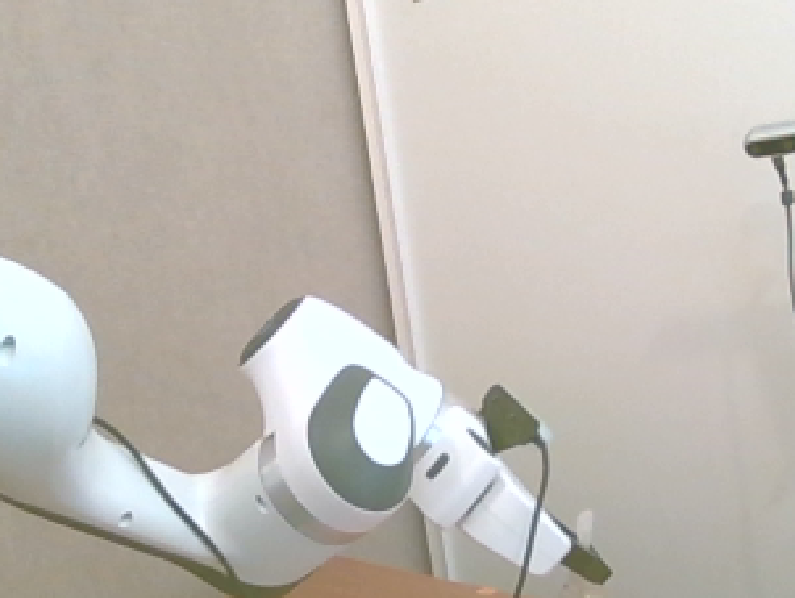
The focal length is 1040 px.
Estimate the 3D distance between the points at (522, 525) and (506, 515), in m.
0.014
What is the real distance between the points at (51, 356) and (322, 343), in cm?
22.8
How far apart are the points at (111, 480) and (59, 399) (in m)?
0.121
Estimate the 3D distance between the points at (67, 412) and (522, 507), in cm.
32.3
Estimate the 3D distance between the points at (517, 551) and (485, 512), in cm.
3.8
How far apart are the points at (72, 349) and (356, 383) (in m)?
0.198
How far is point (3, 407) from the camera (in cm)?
50.9
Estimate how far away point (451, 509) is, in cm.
73.4
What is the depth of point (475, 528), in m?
0.739
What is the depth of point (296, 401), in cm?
67.6
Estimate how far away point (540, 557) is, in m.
0.751
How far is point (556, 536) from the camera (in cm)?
75.0
